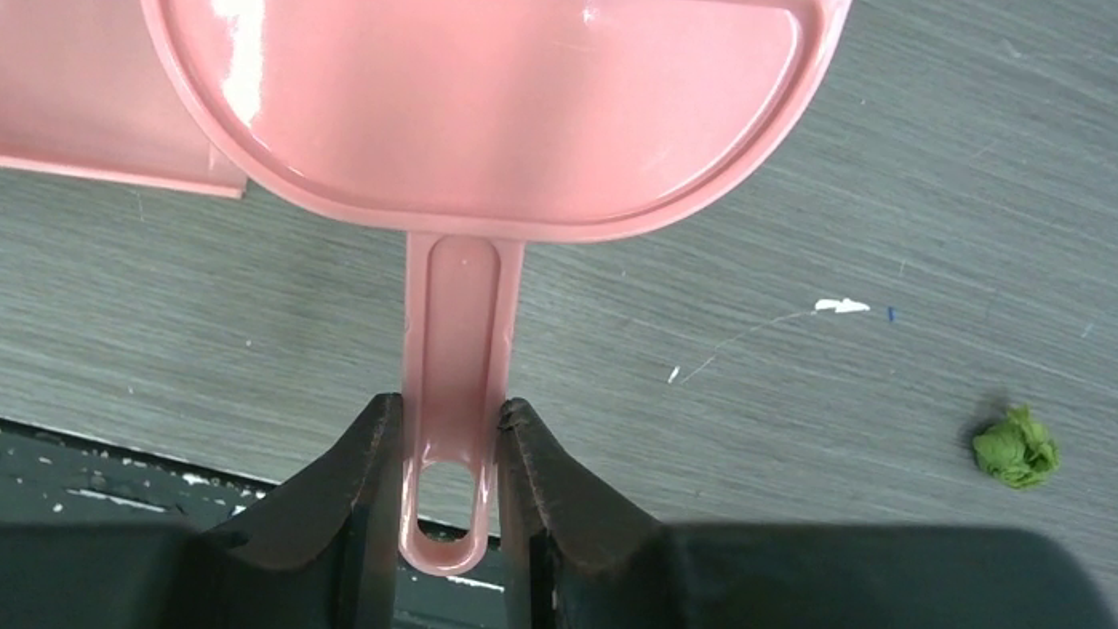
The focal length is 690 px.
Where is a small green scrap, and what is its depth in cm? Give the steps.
Position in the image: (1014, 448)
Edge pixels: (995, 426), (1041, 482)
Size in pixels = √((1041 - 995)² + (482 - 426)²) = 72 px
Actual size ≈ 3.4 cm
Depth = focal length · actual size / size in pixels = 690 · 3.4 / 72 = 32.6 cm
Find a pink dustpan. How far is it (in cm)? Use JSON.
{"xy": [491, 93], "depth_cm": 11.8}
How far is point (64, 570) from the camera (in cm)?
3.3
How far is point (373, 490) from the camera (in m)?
0.096
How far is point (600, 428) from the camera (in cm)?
32.3
